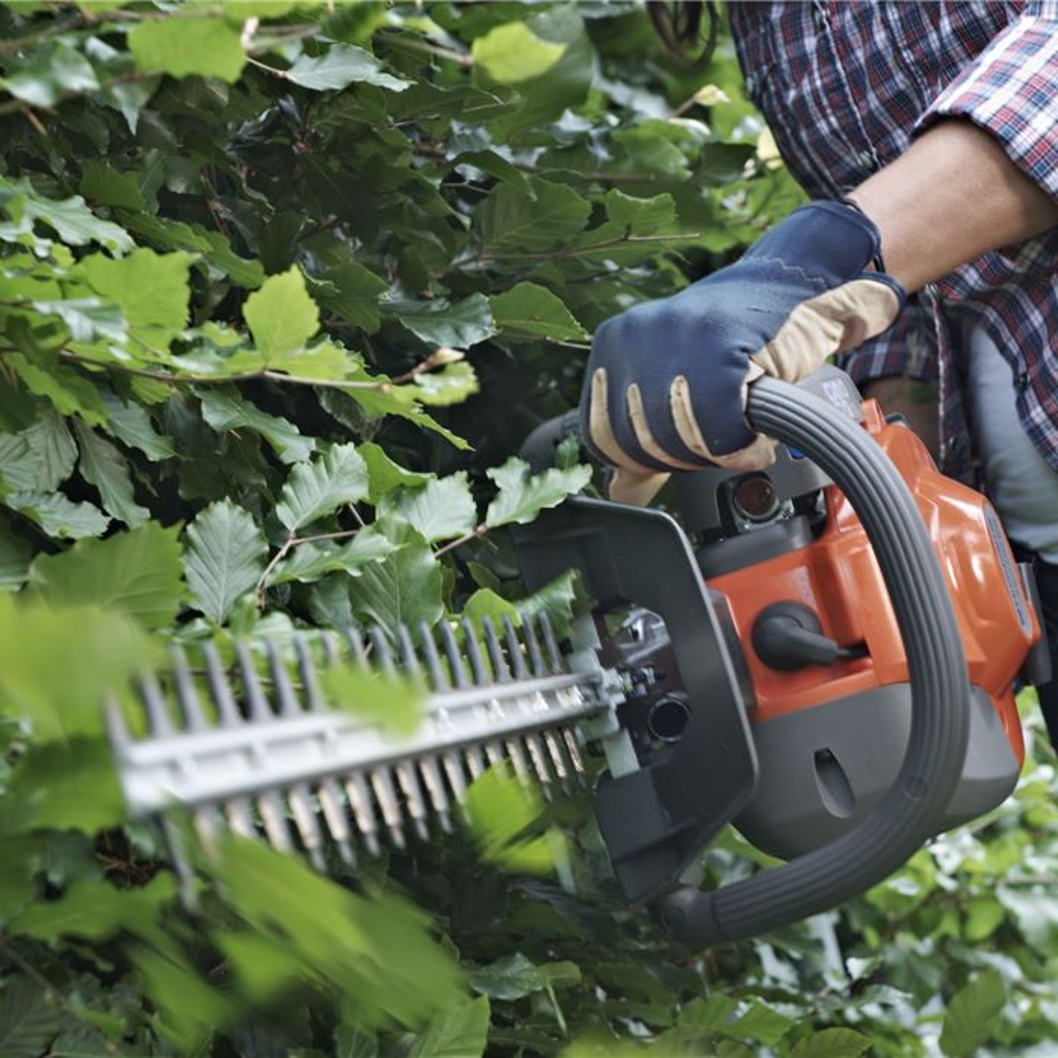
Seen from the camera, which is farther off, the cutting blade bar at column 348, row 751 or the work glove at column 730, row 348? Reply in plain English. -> Between the cutting blade bar at column 348, row 751 and the work glove at column 730, row 348, the greater distance from the camera belongs to the work glove.
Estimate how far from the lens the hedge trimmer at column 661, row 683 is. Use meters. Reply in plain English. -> The distance from the camera to the hedge trimmer at column 661, row 683 is 1.553 meters.
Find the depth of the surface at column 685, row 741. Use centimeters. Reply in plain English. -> Looking through the camera, the surface at column 685, row 741 is about 153.8 centimeters away.
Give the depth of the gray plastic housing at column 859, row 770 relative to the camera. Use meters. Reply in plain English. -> Seen from the camera, the gray plastic housing at column 859, row 770 lies at a depth of 1.551 meters.
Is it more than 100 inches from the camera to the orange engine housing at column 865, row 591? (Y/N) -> N
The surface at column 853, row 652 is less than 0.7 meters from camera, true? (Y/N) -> N
